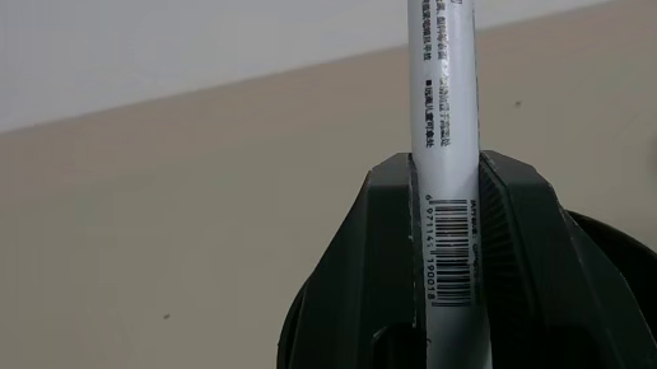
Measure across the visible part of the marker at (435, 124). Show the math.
Actual span ≈ 1.2 cm
Endpoints: (411, 126), (477, 123)
Apparent span = √((477 − 411)² + (126 − 123)²) = 66 px
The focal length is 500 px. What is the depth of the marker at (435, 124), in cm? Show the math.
Distance = focal length × actual span ÷ apparent span = 500 × 1.2 ÷ 66 = 9.1 cm
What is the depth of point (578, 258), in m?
0.064
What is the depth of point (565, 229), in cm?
6.8
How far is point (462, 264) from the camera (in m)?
0.084
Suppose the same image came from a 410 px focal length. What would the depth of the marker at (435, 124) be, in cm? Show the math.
Distance = focal length × actual span ÷ apparent span = 410 × 1.2 ÷ 66 = 7.5 cm
